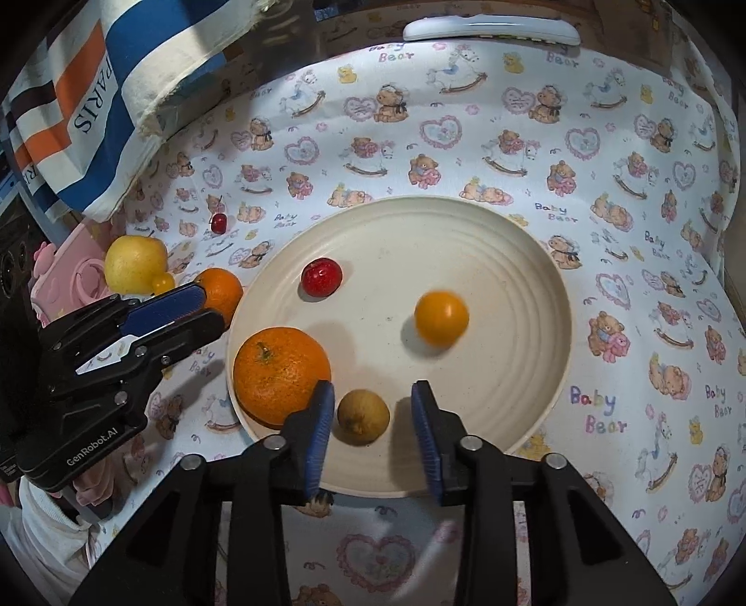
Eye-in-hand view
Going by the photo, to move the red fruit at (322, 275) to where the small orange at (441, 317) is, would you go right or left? right
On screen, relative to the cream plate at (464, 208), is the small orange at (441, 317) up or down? down
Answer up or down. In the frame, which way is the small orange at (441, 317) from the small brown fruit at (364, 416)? up
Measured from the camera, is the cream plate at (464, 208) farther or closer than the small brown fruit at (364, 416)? farther
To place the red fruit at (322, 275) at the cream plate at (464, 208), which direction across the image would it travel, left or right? right
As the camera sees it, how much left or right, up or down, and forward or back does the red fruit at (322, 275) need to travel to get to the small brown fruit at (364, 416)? 3 cm to the right, then 7 cm down, then 6 cm back
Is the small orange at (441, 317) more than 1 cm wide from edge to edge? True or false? true
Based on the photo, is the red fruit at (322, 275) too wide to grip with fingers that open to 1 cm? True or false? true
